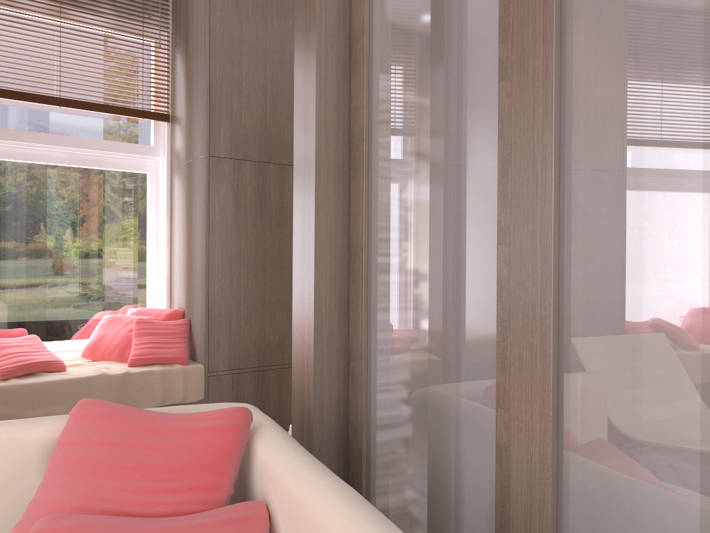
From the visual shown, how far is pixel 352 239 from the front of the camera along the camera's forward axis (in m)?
1.76

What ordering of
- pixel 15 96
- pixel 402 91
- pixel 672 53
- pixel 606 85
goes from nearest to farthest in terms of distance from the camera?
1. pixel 672 53
2. pixel 606 85
3. pixel 402 91
4. pixel 15 96

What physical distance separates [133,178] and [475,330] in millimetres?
3509

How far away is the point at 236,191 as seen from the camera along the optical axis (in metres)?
3.85

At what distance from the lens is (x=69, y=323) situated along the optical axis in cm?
395

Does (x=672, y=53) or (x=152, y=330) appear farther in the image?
(x=152, y=330)

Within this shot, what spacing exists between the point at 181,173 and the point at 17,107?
102 centimetres

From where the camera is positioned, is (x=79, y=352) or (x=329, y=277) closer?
(x=329, y=277)

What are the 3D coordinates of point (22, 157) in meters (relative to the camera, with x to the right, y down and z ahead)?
(-2.04, -0.67, 3.77)

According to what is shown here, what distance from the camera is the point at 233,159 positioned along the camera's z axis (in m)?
3.84

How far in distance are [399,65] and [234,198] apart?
97.3 inches

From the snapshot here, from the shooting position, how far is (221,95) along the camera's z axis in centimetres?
379

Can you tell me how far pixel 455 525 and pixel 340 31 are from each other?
133 cm

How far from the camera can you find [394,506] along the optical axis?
154 cm

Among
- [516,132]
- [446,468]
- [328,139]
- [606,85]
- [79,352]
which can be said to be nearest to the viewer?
[606,85]

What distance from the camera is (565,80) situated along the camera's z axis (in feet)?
3.06

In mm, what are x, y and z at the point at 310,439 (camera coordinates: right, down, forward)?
(-126, 495, 1758)

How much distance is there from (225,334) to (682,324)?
3.31 m

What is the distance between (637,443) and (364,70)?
1223mm

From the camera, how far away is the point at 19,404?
10.3 ft

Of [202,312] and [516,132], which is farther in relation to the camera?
[202,312]

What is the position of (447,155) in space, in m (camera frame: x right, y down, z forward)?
(0.20, -0.24, 1.32)

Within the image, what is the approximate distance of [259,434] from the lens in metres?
1.46
